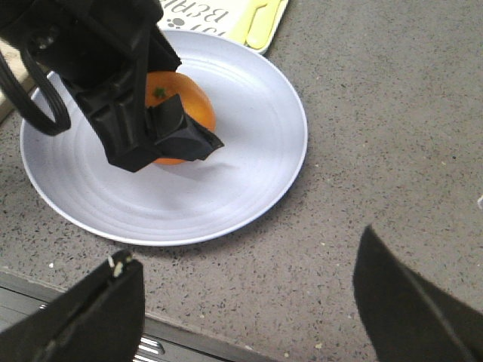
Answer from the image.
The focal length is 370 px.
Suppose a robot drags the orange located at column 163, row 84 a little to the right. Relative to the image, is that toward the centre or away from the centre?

Toward the centre

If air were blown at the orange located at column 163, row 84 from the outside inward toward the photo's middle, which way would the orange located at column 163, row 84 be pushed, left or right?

Right

